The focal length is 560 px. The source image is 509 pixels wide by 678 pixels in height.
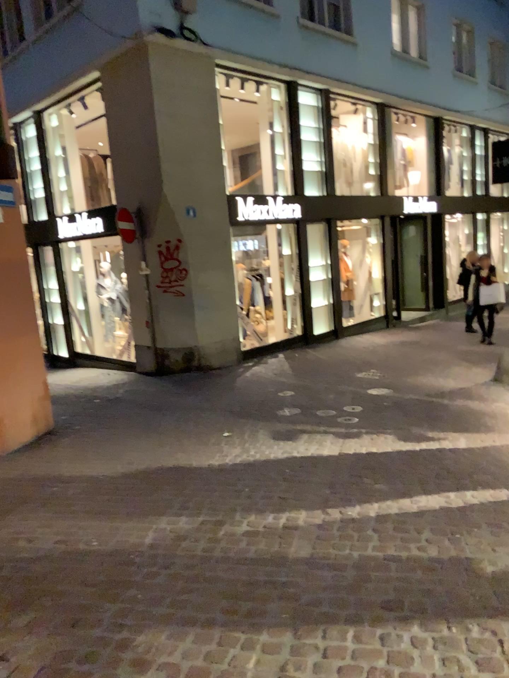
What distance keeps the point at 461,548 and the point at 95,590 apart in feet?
6.02

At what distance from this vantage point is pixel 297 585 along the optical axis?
2.65 metres

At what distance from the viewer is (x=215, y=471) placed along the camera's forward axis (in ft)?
14.1

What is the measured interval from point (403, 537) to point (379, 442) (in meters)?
1.74

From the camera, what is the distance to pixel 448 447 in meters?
4.47

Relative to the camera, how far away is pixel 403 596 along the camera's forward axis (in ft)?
8.18

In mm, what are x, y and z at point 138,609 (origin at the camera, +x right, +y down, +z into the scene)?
(-523, 1258, 2539)

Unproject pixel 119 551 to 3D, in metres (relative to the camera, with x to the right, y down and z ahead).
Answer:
(-0.74, 1.22, 3.11)

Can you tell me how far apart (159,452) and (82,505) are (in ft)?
3.58

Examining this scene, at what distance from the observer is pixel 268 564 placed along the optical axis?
2.86 m

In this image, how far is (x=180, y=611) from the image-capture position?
2500mm

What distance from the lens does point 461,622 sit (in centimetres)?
227

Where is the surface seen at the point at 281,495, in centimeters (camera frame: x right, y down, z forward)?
(19, 110, 377)

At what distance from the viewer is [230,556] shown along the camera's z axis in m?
2.97

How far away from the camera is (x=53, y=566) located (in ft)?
9.76
